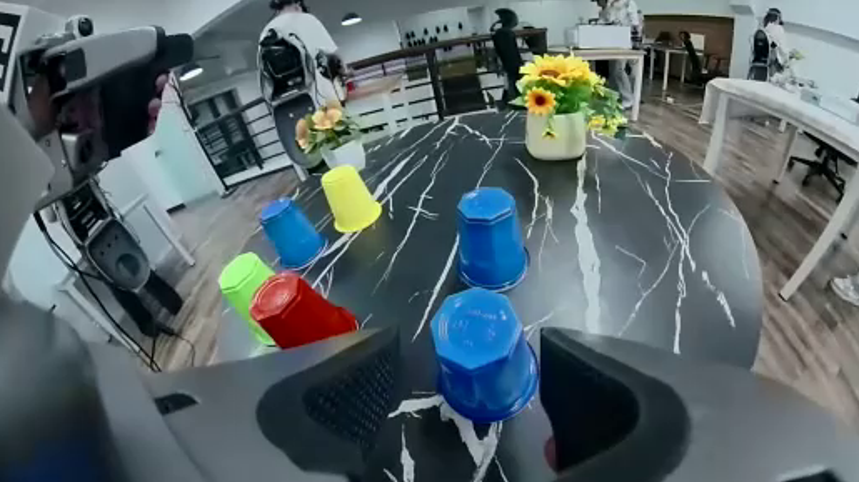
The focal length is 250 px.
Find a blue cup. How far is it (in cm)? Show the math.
Location: (492, 261)
Opposite edges: (459, 241), (523, 238)
Size in the image = √((523 − 459)² + (241 − 238)²) = 64 px
Real size ≈ 5.7 cm
Depth = focal length × real size / size in the image = 250 × 5.7 / 64 = 22.3 cm
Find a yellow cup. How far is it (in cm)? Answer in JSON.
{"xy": [352, 204], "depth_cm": 33.5}
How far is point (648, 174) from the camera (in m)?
0.35
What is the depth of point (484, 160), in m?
0.46
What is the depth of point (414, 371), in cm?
17.9
